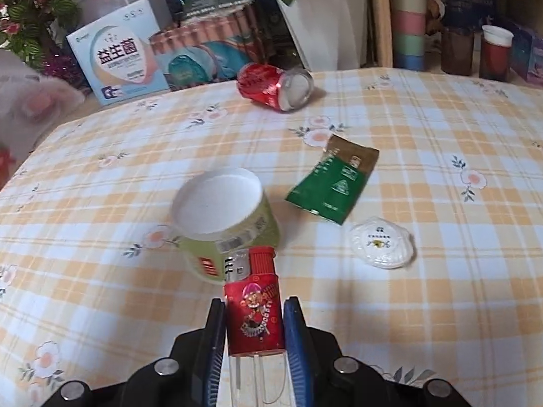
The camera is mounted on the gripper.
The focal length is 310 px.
After rotating the image 360 degrees, does the red lighter appear to the left of the white lid?
Answer: yes
Is it true that the white lid is closer to the camera than the red lighter?
Answer: no
If the white lid were shoved sideways into the paper cup, which side of the white lid would take the hit, left or right, as the camera sees it?
Answer: left
Which direction, right or left as seen by the camera, moves the paper cup horizontally farther from the green sachet located at (335, 176)?
Answer: left
Looking at a transparency of this image from its reverse side, is the yellow-checked cloth located at (505, 212) to the right or left?
Answer: left
Measuring in pixels up from the bottom edge of the photo, is the red lighter at a greater height than the white lid?
Answer: no
